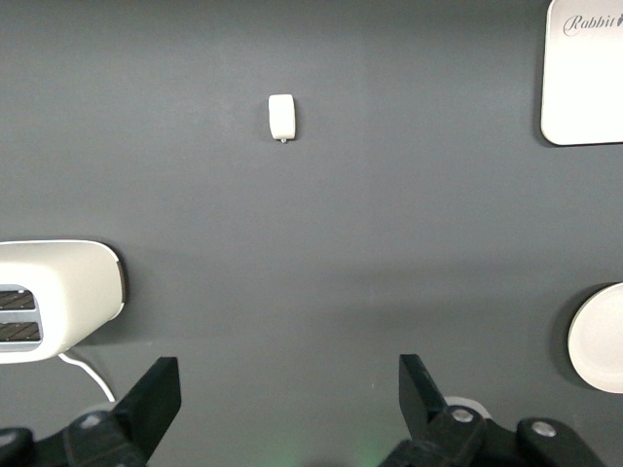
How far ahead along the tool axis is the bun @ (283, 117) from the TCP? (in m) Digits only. 0.396
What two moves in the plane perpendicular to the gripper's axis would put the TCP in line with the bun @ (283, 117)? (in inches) left: 1.4 and up: 7.9
